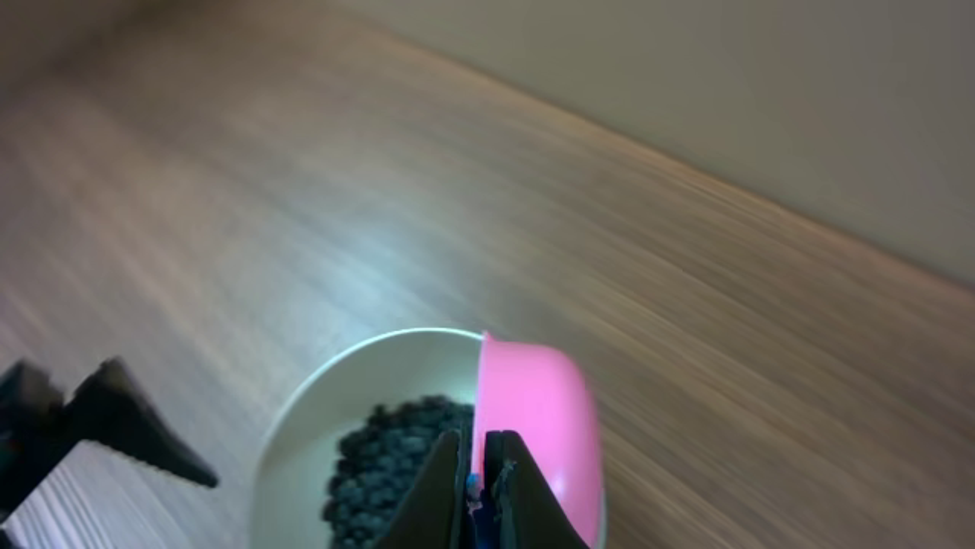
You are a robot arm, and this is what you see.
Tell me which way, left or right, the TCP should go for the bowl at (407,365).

left

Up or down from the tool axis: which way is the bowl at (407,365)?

down

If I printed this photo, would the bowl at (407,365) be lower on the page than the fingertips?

no

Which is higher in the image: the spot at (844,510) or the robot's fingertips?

the robot's fingertips

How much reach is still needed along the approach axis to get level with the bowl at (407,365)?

6.6 inches

